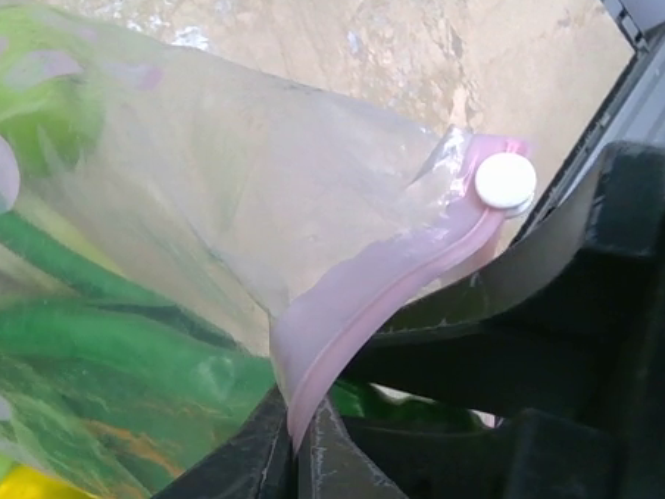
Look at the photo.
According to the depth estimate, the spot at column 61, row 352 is 200 mm from the camera.
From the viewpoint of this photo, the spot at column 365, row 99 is 481 mm away.
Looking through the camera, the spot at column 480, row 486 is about 97 mm away.
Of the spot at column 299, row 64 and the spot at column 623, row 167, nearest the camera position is the spot at column 623, row 167.
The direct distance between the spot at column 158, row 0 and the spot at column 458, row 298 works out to 354 mm.
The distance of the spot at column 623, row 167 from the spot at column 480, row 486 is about 54 mm.
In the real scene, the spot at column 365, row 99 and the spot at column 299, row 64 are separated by 56 mm, point to point.
